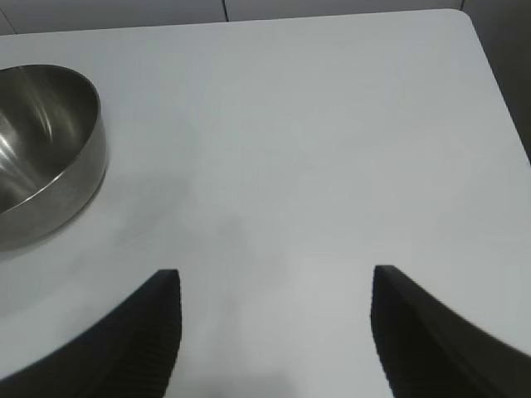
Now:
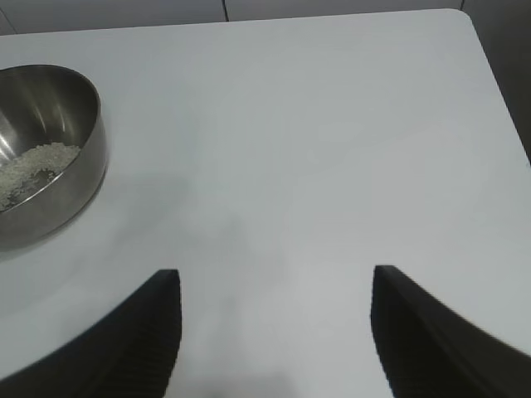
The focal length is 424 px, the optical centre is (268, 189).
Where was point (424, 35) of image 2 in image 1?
[424, 34]
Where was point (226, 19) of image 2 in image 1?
[226, 19]
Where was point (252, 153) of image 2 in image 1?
[252, 153]
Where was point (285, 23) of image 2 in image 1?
[285, 23]
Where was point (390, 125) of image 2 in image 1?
[390, 125]
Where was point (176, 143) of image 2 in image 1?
[176, 143]
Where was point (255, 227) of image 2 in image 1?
[254, 227]
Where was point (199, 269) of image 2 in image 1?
[199, 269]
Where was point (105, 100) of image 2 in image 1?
[105, 100]
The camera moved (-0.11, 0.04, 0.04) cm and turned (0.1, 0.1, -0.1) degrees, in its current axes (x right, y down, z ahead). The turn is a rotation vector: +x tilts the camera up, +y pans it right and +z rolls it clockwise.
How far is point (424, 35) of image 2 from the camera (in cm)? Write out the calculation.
Match in image 1: (424, 34)
Lens distortion: small
Corrected for the turn = (424, 34) rotated by (-0.1, -0.1, 0.1) degrees = (423, 35)
Shift in x = 423 - 424 = -1 px, too small to triangulate
Estimated depth ≈ 57.3 cm
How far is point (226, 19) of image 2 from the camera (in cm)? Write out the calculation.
Match in image 1: (226, 19)
Lens distortion: small
Corrected for the turn = (226, 19) rotated by (-0.1, -0.1, 0.1) degrees = (226, 20)
Shift in y = 20 - 19 = 1 px, too small to triangulate
Estimated depth ≈ 66.6 cm
